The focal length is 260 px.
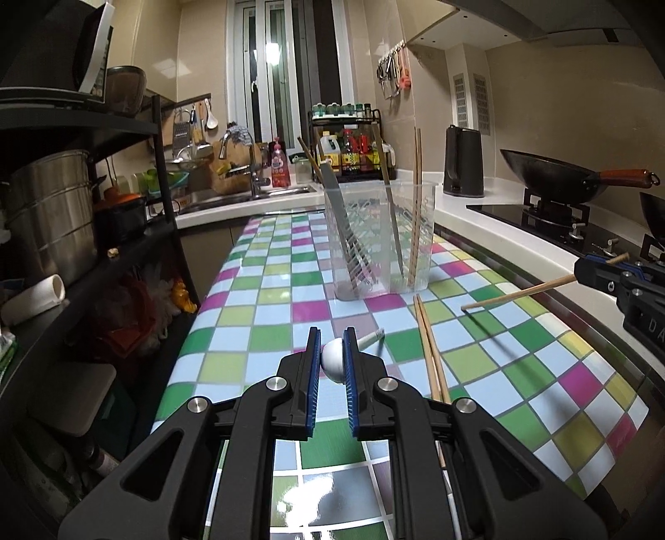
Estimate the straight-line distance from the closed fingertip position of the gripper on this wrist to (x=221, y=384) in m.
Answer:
0.160

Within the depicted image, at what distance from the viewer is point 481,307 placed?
0.984ft

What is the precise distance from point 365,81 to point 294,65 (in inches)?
17.88

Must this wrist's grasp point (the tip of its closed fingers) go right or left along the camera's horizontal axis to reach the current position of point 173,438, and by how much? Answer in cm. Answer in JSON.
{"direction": "left", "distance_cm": 4.5}

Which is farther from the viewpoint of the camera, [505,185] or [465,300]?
[505,185]

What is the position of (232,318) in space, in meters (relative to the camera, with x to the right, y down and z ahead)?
(-0.135, 0.065, 0.320)

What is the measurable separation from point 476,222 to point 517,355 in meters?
0.338

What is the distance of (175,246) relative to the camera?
83.3 centimetres

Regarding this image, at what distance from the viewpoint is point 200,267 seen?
0.928m

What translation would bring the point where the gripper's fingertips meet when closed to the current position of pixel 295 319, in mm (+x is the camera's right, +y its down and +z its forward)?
(-47, 28, 188)

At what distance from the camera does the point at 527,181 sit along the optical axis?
1.557 feet

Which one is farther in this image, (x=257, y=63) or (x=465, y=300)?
(x=257, y=63)

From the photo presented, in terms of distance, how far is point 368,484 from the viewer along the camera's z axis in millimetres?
129

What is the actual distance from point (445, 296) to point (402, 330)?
0.326 ft

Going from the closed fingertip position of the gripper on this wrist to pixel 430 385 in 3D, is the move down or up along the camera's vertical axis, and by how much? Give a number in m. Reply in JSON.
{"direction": "down", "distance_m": 0.069}

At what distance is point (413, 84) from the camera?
0.873m

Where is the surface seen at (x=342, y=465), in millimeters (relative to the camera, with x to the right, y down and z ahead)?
(7, 141, 145)

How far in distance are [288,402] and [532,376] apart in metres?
0.249

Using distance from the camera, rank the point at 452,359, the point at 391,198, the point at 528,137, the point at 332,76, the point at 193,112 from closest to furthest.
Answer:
the point at 452,359 < the point at 391,198 < the point at 528,137 < the point at 193,112 < the point at 332,76

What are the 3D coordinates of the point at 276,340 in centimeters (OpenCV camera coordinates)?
(-6.5, 8.1, 28.2)

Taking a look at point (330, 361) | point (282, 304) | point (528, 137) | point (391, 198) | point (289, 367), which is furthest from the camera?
point (528, 137)

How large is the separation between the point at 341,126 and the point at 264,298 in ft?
4.108

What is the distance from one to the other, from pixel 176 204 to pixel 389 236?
1.211 metres

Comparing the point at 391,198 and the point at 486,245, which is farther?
the point at 486,245

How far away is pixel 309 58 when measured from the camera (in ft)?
3.883

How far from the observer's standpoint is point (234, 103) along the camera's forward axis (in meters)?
1.226

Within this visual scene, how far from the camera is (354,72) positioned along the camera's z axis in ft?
3.976
